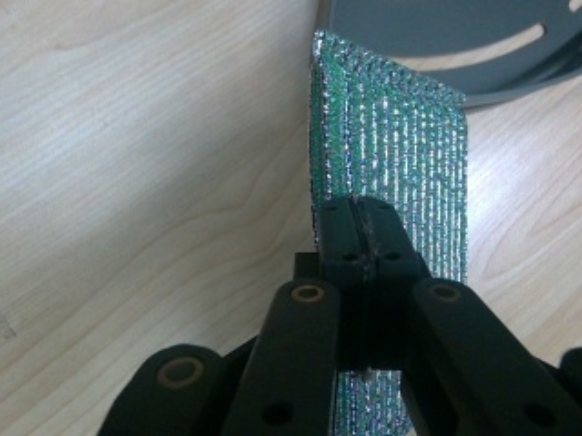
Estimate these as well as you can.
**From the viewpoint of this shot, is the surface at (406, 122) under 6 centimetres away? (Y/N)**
N.

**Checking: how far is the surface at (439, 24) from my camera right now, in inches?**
About 8.3 inches from the camera.

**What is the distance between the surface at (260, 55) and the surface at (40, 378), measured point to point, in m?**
Estimated: 0.190 metres.

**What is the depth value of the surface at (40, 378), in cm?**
About 19.3 centimetres from the camera.

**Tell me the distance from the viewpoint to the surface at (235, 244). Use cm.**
Depth: 20.3 centimetres.

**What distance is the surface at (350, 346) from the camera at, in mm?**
Its depth is about 84 millimetres.

